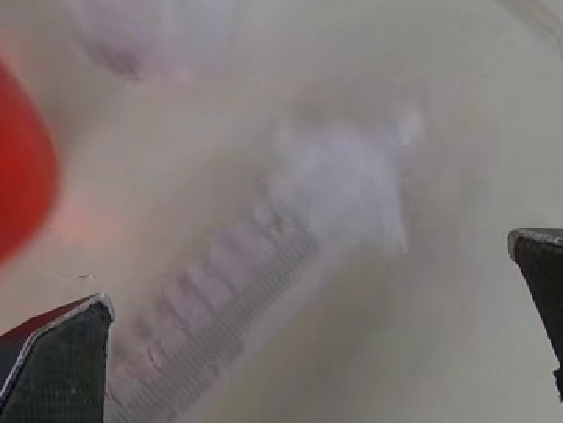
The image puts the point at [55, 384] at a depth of seventy-eight millimetres.
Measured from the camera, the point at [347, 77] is two hundred twenty millimetres away.
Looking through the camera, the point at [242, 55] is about two hundred nineteen millimetres away.
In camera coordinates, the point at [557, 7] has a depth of two hundred forty-four millimetres.
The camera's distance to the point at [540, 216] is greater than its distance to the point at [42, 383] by one hundred thirty-seven millimetres.
